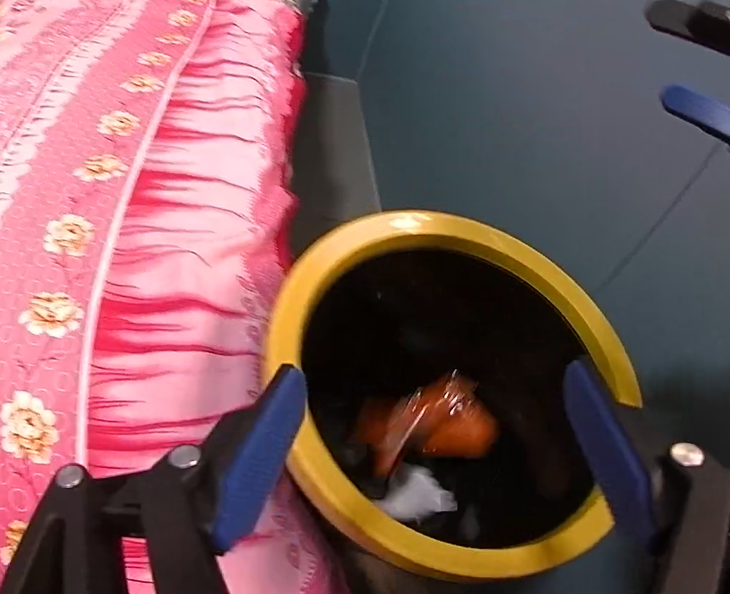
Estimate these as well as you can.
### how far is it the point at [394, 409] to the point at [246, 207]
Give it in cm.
23.2 cm

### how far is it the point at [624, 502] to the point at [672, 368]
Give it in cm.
34.9 cm

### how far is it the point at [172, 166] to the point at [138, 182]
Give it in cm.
4.2 cm

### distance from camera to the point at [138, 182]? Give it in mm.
376 mm

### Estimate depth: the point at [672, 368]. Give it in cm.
33.5 cm

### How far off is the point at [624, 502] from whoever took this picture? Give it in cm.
7.6 cm

